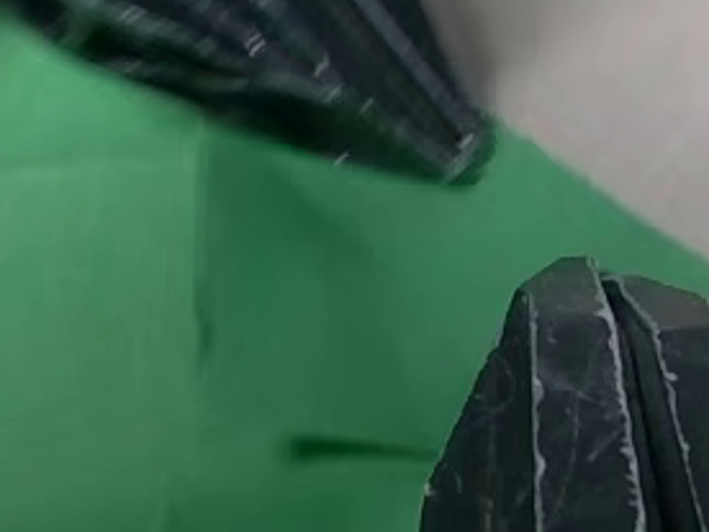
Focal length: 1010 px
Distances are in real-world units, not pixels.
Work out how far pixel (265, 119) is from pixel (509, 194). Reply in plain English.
The actual distance between pixel (265, 119) and pixel (509, 194) is close to 3.1cm.
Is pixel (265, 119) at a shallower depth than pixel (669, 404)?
no
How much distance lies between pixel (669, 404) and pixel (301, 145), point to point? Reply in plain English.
The segment joining pixel (669, 404) and pixel (301, 145) has a length of 5.8cm.
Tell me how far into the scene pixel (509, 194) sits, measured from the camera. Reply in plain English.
Seen from the camera, pixel (509, 194) lies at a depth of 12.1cm.
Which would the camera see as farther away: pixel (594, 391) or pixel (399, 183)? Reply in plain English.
Ranking pixel (594, 391) and pixel (399, 183) by depth, the farther comes out as pixel (399, 183).
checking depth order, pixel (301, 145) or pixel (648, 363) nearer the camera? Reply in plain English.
Depth-wise, of pixel (301, 145) and pixel (648, 363), the nearer is pixel (648, 363).
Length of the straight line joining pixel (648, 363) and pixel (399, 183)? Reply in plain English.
The distance of pixel (648, 363) from pixel (399, 183) is about 5.4cm.
